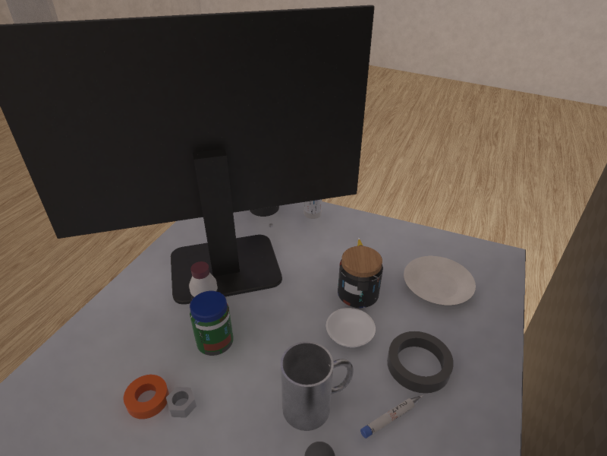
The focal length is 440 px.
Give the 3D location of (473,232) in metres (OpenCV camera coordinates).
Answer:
(0.836, 0.020, 2.153)

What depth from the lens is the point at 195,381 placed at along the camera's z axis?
718 millimetres

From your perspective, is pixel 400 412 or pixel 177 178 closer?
pixel 400 412

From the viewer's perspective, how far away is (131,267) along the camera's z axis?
0.932 metres

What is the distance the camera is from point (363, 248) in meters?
0.836

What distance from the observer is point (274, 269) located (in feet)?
3.005

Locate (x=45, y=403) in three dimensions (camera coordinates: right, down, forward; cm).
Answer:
(-40.4, 27.4, 68.6)

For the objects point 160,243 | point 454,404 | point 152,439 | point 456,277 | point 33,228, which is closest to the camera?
point 152,439

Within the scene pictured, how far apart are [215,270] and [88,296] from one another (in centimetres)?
116.7

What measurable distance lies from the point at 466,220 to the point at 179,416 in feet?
6.199

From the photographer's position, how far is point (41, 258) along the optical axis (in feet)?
6.502

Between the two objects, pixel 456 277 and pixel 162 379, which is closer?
pixel 162 379

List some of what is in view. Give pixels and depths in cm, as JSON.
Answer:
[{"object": "nut", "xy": [177, 396], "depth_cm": 68.6}, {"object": "mug", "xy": [309, 369], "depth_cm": 67.9}, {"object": "jar", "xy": [360, 277], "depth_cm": 79.3}, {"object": "marker", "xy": [389, 416], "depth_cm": 65.7}]

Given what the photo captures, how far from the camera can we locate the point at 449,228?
2.176 metres

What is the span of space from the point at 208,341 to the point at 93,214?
30.3 cm

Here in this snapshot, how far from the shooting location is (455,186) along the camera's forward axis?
2.484m

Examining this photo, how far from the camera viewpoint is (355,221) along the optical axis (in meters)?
1.067

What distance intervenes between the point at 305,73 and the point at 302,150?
14.0 centimetres
